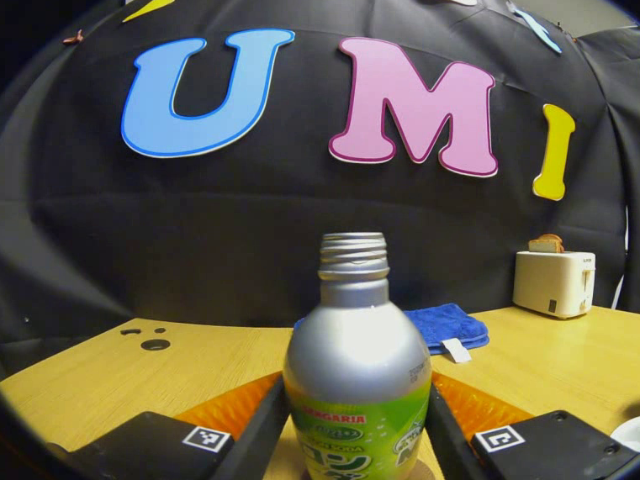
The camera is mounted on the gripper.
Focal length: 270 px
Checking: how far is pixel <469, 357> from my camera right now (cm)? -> 29.7 cm
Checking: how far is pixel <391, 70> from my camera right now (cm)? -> 35.7 cm
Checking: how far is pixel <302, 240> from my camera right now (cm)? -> 42.1 cm
